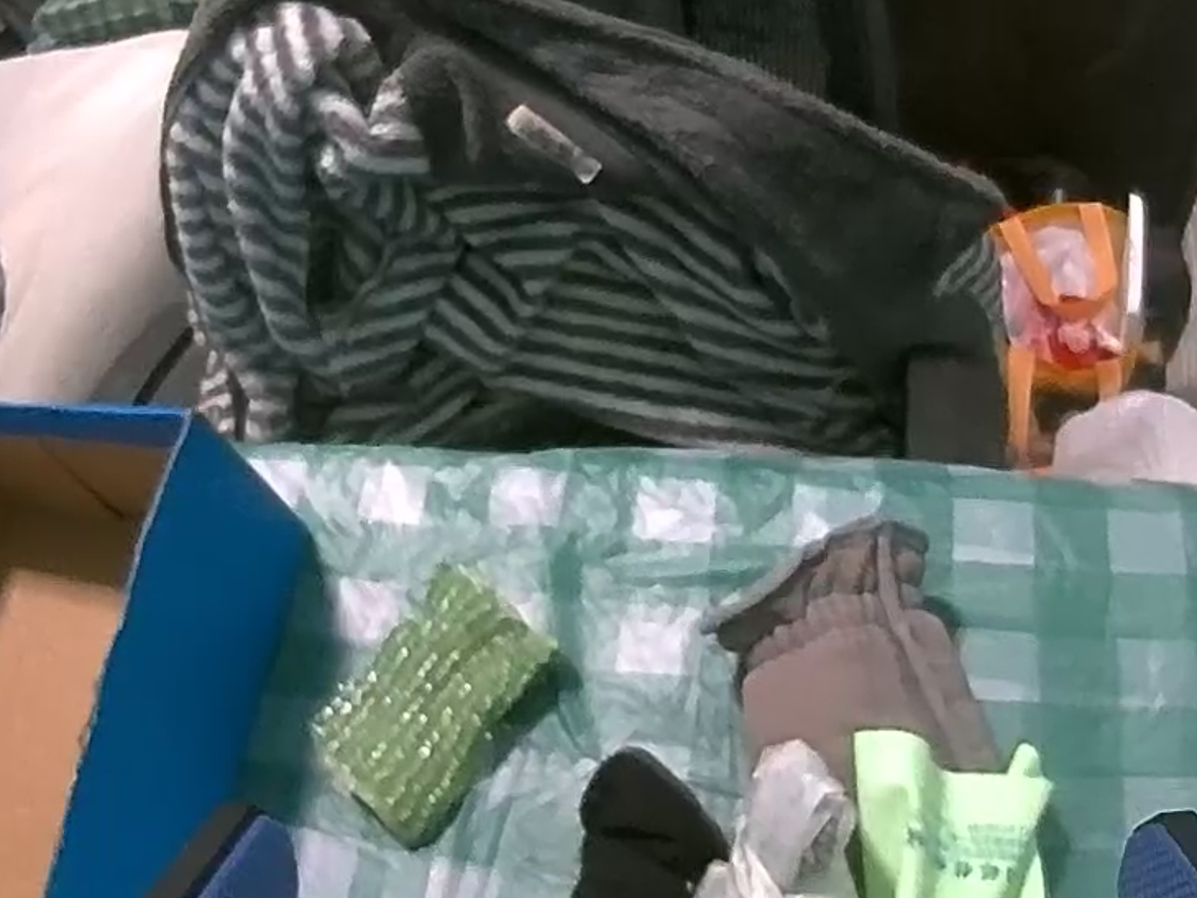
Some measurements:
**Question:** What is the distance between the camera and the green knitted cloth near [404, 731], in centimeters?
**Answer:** 40.2 centimeters or so.

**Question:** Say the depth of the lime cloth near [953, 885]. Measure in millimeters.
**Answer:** Roughly 320 millimeters from the viewpoint.

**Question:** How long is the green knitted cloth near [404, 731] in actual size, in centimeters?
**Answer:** Somewhere around 10.4 centimeters.

